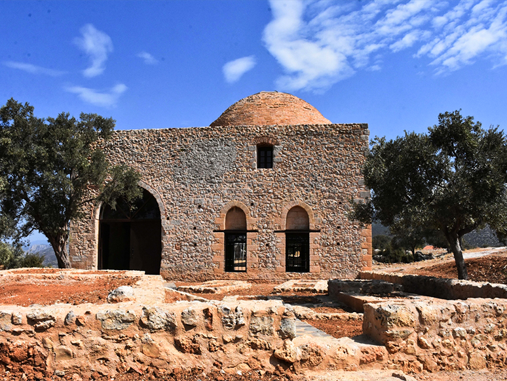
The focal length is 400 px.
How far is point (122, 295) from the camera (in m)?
5.445
